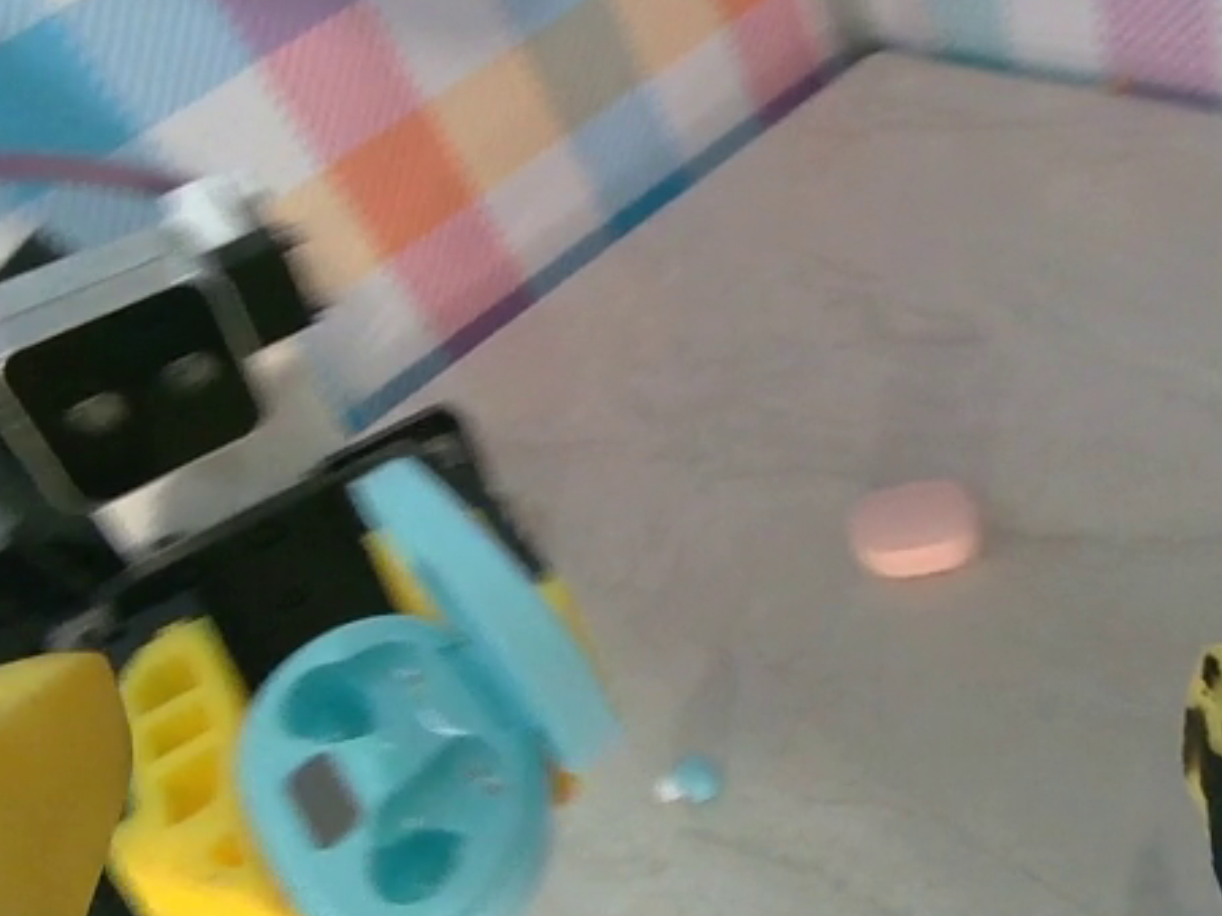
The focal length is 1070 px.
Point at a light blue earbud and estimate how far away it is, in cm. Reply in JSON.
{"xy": [689, 779], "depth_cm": 45.4}
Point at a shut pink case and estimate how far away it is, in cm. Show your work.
Pixel: (914, 529)
Opposite edges: (853, 542), (980, 517)
Apparent size = √((980 - 853)² + (542 - 517)²) = 129 px
True size ≈ 5.9 cm
Distance from the camera = focal length × true size / apparent size = 1070 × 5.9 / 129 = 48.9 cm
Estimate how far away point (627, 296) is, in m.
0.783
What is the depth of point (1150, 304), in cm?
57.5
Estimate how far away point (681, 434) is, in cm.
64.2
